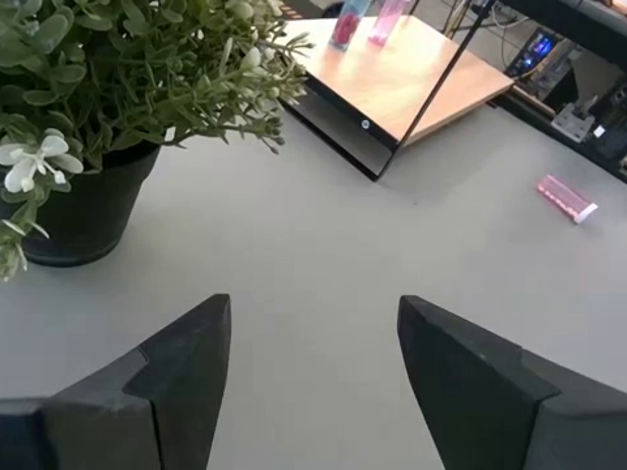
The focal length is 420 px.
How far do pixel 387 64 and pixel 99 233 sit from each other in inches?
14.50

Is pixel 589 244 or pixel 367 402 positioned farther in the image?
pixel 589 244

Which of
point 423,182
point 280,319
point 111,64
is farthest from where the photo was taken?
point 423,182

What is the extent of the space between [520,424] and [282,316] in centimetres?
20.0

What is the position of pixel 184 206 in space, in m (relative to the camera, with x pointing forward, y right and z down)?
(0.283, -0.088, -0.019)

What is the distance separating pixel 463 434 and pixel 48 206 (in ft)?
0.58

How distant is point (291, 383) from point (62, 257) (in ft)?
0.46

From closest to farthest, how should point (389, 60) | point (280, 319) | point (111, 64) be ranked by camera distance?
point (111, 64) → point (280, 319) → point (389, 60)

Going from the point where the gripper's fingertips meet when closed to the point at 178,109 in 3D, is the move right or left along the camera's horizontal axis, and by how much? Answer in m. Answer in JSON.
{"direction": "left", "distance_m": 0.047}

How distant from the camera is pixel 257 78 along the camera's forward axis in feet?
0.48

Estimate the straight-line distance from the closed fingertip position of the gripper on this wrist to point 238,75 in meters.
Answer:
0.08

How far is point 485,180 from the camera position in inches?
17.89

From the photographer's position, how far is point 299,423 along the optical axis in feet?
0.72

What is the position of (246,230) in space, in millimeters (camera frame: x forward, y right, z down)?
(289, -47, -3)

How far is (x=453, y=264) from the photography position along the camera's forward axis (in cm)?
34.6

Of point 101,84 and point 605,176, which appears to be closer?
point 101,84

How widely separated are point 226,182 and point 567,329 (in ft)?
0.94

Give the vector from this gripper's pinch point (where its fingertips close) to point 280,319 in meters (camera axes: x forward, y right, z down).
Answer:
(0.145, -0.021, 0.031)

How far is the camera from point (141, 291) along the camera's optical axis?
232mm

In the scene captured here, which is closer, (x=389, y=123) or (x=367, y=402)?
(x=367, y=402)

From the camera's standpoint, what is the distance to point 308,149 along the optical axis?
37.6cm

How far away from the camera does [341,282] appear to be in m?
0.29

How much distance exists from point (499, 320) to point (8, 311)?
1.039 ft

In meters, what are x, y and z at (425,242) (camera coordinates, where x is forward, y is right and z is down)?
(0.350, 0.089, 0.006)

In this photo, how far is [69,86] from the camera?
115mm

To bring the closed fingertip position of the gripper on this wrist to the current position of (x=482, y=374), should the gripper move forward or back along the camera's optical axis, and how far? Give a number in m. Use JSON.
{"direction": "back", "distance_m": 0.037}

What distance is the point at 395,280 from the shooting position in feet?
1.02
